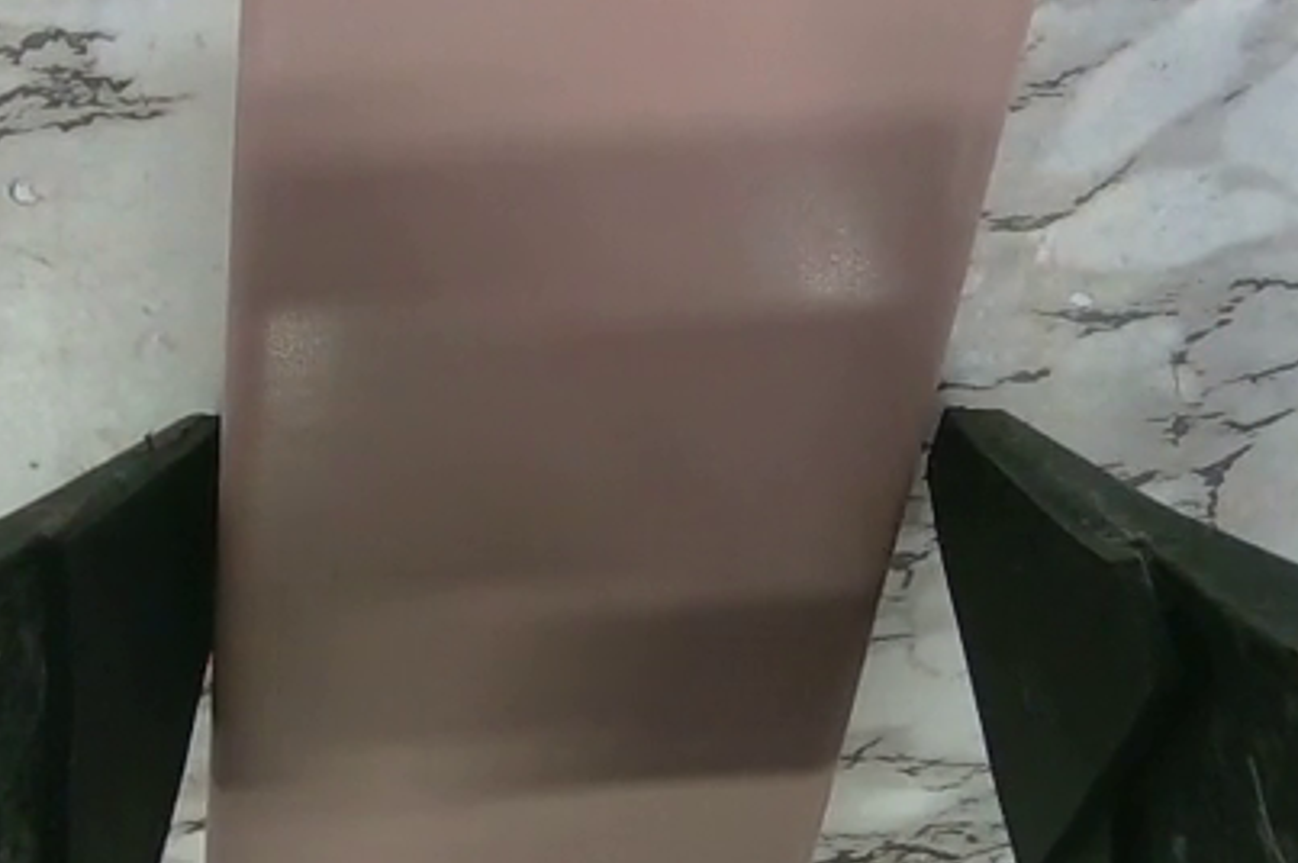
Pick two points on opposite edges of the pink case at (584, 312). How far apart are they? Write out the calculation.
Actual size ≈ 7.0 cm
Opposite edges: (232, 257), (938, 368)
Size in pixels = √((938 - 232)² + (368 - 257)²) = 715 px
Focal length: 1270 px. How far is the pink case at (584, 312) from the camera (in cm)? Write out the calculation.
Distance = focal length · actual size / size in pixels = 1270 · 7.0 / 715 = 12.4 cm
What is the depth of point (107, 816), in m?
0.110
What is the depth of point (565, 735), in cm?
13.7
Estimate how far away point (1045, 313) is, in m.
0.153
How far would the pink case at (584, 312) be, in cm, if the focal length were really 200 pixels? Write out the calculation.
Distance = focal length · actual size / size in pixels = 200 · 7.0 / 715 = 2.0 cm
